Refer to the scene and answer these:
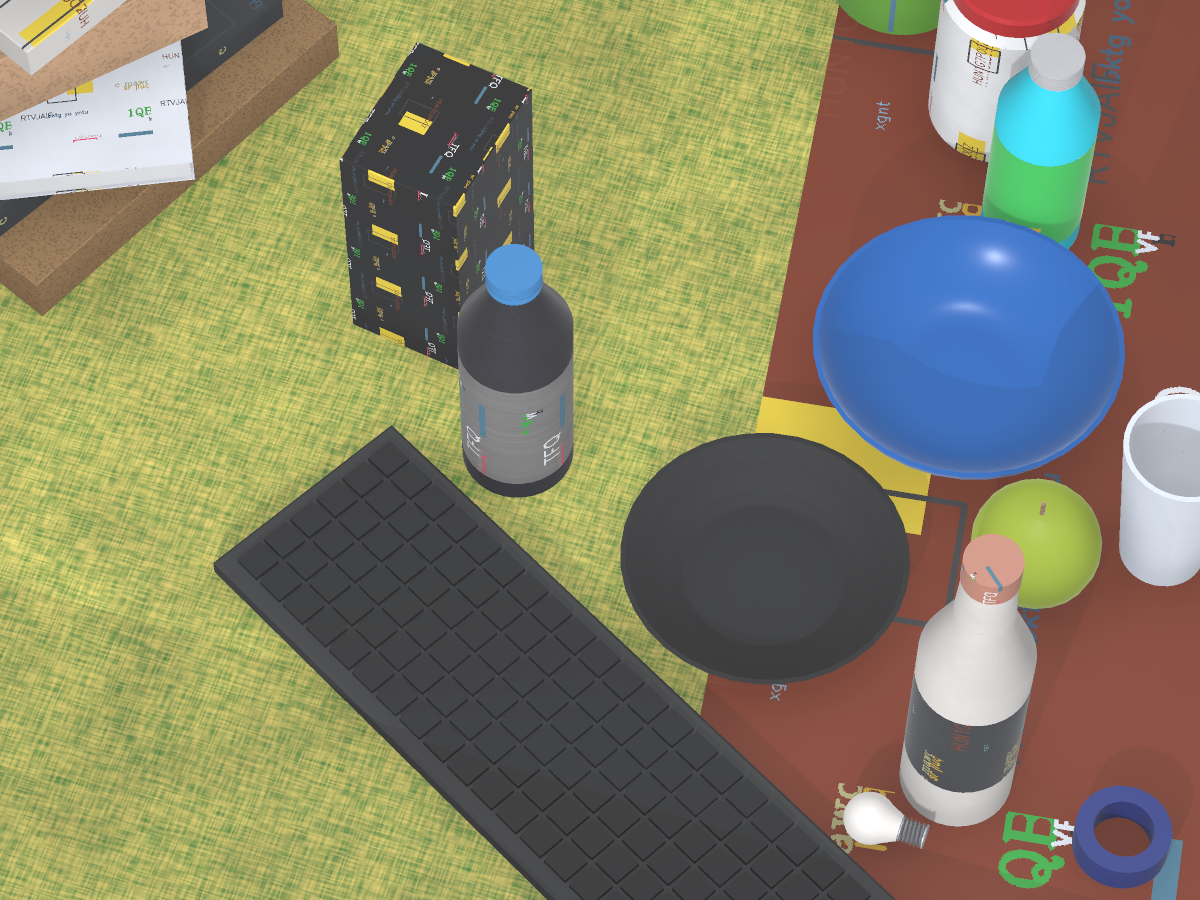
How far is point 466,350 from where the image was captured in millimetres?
2158

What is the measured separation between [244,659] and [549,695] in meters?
0.169

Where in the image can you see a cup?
[1162, 491]

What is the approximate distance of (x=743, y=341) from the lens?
231.4 centimetres

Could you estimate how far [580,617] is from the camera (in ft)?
7.232

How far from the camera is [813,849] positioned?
2.130 metres

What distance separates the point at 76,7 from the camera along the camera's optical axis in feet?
7.404

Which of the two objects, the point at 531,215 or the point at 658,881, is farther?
the point at 531,215

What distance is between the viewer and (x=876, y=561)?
2.224 m

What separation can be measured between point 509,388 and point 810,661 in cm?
21.9

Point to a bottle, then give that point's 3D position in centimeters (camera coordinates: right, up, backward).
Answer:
(1044, 142), at (24.5, 17.0, -224.6)

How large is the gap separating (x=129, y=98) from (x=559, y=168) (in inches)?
9.98

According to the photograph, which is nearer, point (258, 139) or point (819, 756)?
point (819, 756)

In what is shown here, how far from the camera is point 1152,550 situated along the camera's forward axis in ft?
7.206

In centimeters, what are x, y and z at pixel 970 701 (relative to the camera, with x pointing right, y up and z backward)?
(18.5, -12.6, -203.7)

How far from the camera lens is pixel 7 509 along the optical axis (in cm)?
225.4

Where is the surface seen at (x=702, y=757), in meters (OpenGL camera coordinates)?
(0.054, -0.163, -2.157)

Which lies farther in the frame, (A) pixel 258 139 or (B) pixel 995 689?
(A) pixel 258 139

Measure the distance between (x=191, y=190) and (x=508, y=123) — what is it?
25.8cm
